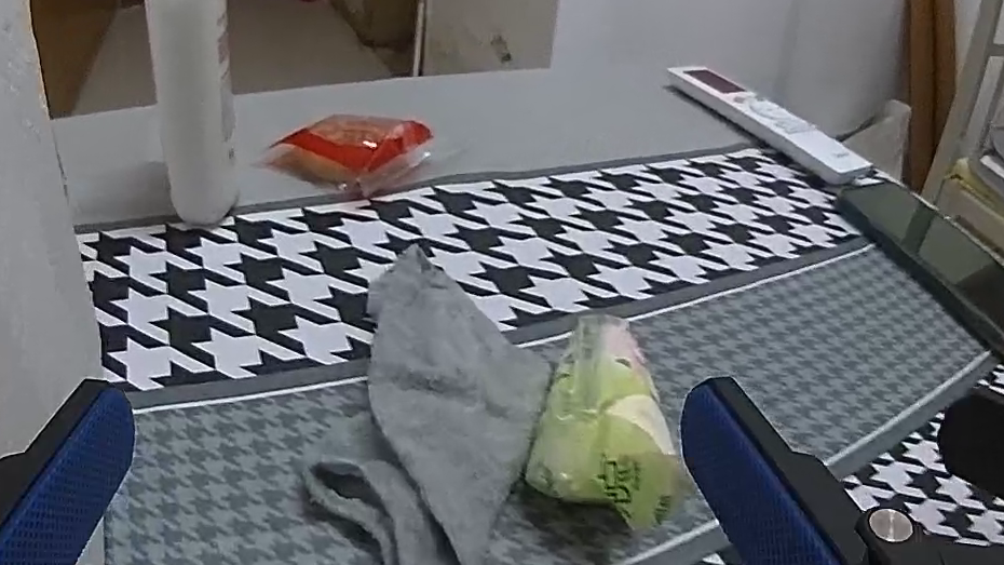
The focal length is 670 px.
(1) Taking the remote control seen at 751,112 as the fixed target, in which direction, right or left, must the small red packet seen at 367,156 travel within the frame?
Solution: right
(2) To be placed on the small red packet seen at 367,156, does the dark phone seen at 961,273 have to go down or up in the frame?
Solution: up
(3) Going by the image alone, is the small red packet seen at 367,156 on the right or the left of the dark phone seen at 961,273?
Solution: left
